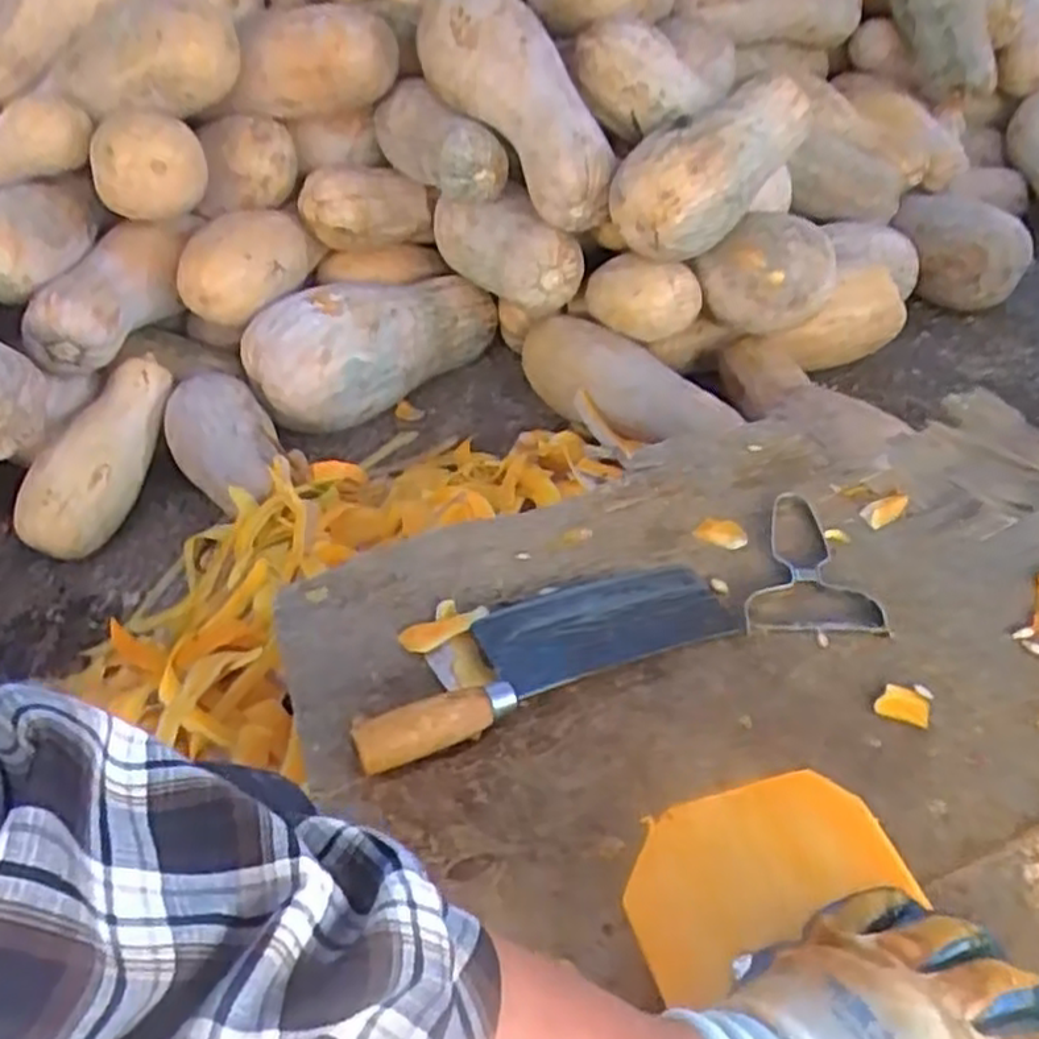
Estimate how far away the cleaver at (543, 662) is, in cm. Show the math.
Edge pixels: (352, 739), (726, 591)
True size parallel to the image plane ≈ 27.0 cm
Size in pixels = √((726 - 352)² + (739 - 591)²) = 402 px
Focal length ≈ 890 px
Depth = focal length · true size / size in pixels = 890 · 27.0 / 402 = 59.8 cm
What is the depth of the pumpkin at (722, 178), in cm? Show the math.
Edge pixels: (793, 79), (628, 246)
True size parallel to the image plane ≈ 32.9 cm
Size in pixels = √((793 - 628)² + (246 - 79)²) = 235 px
Depth = focal length · true size / size in pixels = 890 · 32.9 / 235 = 124.6 cm
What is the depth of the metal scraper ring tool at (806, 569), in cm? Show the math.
Edge pixels: (743, 612), (886, 613)
True size parallel to the image plane ≈ 10.5 cm
Size in pixels = √((886 - 743)² + (613 - 612)²) = 143 px
Depth = focal length · true size / size in pixels = 890 · 10.5 / 143 = 65.3 cm
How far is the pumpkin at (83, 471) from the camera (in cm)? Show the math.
Edge pixels: (166, 369), (32, 549)
True size parallel to the image plane ≈ 28.7 cm
Size in pixels = √((166 - 32)² + (549 - 369)²) = 224 px
Depth = focal length · true size / size in pixels = 890 · 28.7 / 224 = 114.0 cm
